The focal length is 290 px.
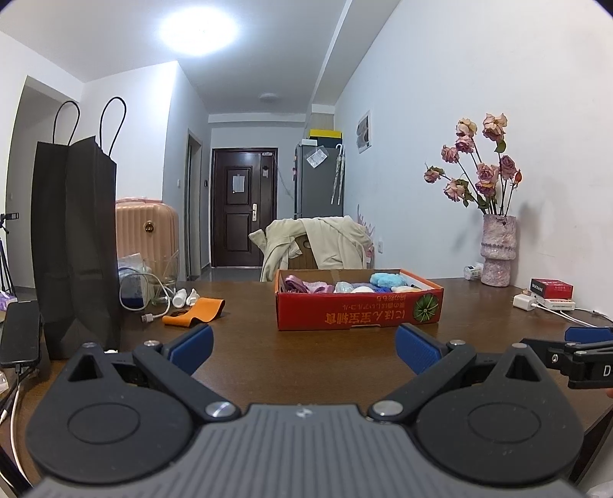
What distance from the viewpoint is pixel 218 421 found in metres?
0.055

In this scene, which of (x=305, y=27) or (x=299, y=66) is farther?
(x=299, y=66)

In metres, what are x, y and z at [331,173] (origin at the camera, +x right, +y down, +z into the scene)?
(0.298, -0.965, 3.264)

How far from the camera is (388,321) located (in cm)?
51.5

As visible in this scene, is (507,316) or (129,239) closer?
(507,316)

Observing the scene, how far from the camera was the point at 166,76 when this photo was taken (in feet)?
7.997

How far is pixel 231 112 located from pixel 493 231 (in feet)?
15.175

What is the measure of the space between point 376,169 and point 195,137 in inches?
109.67

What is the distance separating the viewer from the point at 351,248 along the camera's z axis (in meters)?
1.395

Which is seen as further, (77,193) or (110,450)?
(77,193)

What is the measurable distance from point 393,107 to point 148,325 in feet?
6.548

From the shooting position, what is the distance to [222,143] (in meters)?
4.662

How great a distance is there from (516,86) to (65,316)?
4.426ft

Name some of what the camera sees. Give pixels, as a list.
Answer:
- white cable [149,317]

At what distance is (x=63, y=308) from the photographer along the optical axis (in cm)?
30.5

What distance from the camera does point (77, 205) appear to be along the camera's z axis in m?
0.312

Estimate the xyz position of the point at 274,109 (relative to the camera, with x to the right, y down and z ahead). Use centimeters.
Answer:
(-50.7, -239.7, 425.1)

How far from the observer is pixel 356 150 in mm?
2769
